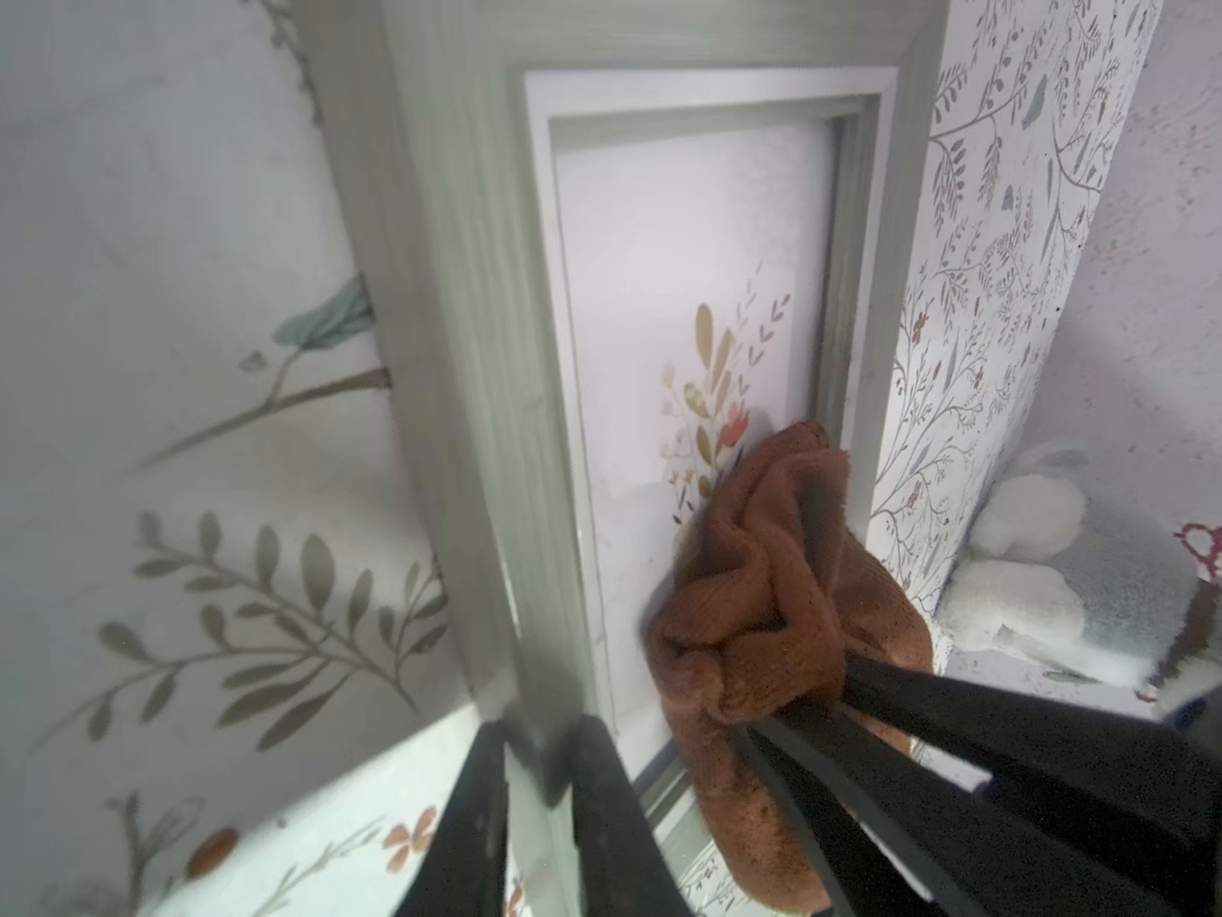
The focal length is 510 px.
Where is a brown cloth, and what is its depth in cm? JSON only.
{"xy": [783, 600], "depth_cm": 12.2}
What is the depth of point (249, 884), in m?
0.080
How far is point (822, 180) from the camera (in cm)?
12.8
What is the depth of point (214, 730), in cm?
7.2
